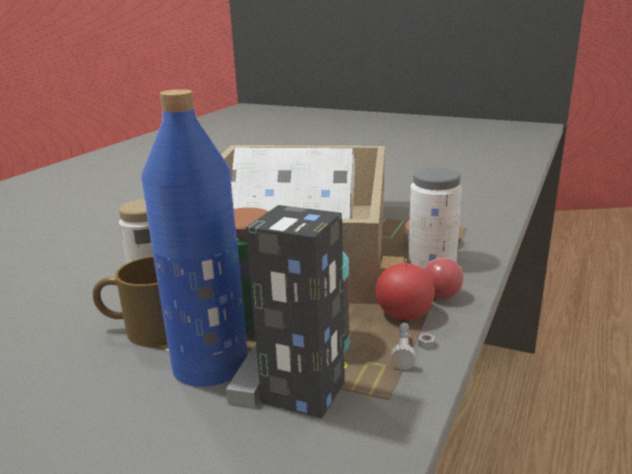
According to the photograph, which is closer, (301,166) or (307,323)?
(307,323)

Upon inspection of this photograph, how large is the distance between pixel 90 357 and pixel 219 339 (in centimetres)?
18.9

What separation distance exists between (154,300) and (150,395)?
0.116 metres

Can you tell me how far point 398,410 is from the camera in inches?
23.82

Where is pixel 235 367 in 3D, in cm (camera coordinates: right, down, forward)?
(-9.1, 14.6, 66.2)

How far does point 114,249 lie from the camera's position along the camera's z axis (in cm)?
101.8

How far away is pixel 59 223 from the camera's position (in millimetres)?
1138

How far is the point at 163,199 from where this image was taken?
57.2 centimetres

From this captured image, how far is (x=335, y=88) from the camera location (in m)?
2.084

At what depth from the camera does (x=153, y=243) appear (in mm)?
609

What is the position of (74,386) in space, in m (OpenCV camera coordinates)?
(-0.269, 0.167, 0.664)

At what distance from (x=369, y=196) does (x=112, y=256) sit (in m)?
0.487

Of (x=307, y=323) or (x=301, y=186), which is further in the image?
(x=301, y=186)

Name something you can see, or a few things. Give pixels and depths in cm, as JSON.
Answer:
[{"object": "ball", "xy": [445, 277], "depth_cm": 78.3}, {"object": "bolt", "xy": [403, 351], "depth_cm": 65.7}, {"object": "nut", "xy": [426, 341], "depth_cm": 70.3}, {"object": "bottle", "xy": [194, 247], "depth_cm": 58.9}]

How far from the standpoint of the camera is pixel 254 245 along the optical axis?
54.7 centimetres

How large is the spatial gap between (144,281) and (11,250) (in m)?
0.383

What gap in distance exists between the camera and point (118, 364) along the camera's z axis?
0.701 m

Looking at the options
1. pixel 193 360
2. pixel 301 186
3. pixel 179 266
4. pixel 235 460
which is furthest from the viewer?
pixel 301 186
